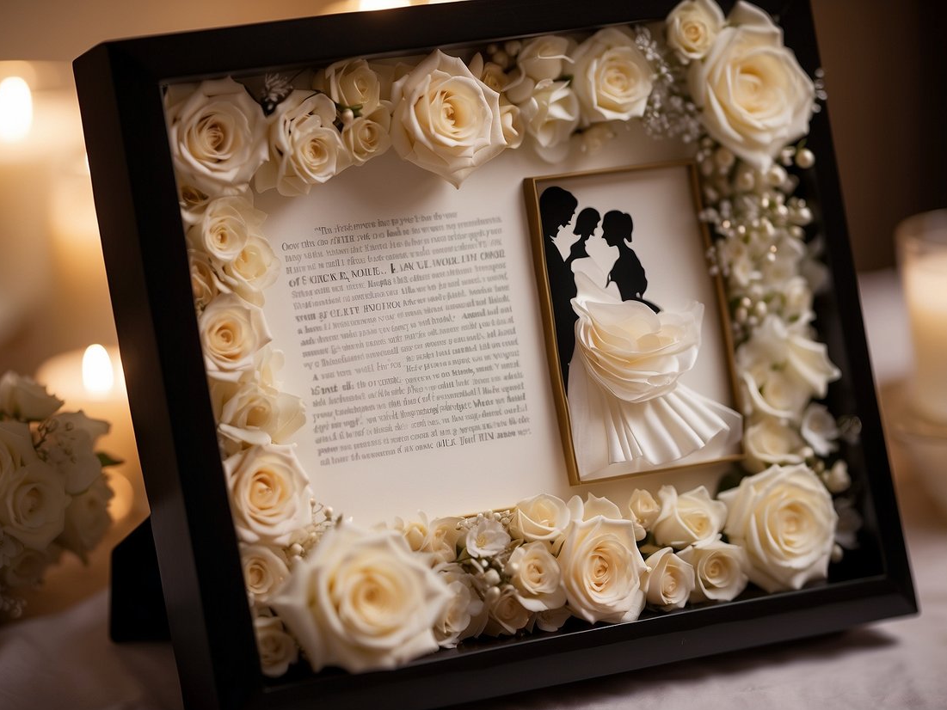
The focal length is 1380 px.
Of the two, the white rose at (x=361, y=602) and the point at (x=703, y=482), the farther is the point at (x=703, y=482).
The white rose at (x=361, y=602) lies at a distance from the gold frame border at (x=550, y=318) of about 14.2cm.
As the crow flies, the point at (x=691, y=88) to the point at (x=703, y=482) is 16.3cm.
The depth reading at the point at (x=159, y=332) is 49.9cm.
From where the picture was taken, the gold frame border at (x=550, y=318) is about 55.1cm away.
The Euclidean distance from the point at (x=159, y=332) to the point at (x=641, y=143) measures 21.5cm.
